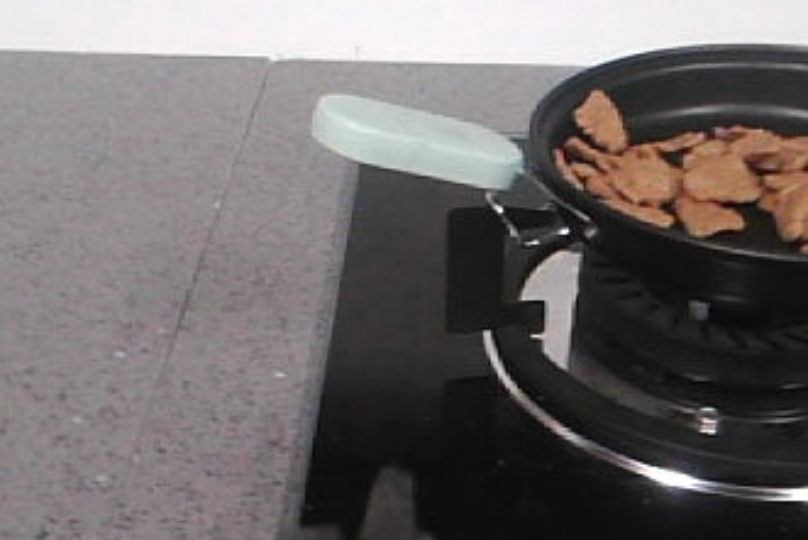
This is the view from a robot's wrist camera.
Q1. Now determine: the black frying pan or the pale-green handle, which is farther from the camera? Reply in plain English.
A1. The black frying pan.

Q2. Find the real distance, not the image one, between the black frying pan at (799,155) and the pale-green handle at (416,142). Use inches. Reply in plain English.
A2. roughly 5.7 inches

Q3. How long do you think the pale-green handle is in inches? Reply in plain English.
A3. I'd guess 2.5 inches.

